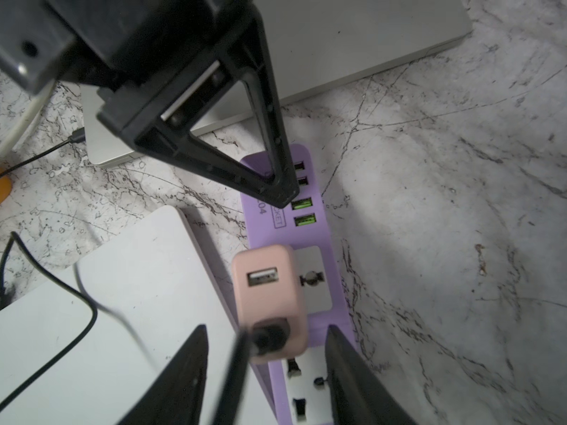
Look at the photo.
The distance from the fingertips to the grey laptop near <333, 41> is 198 millimetres.
To point right at the purple power strip, the image-frame shift for the gripper is up.
Relative to the camera, the purple power strip sits at a depth of 146 millimetres.
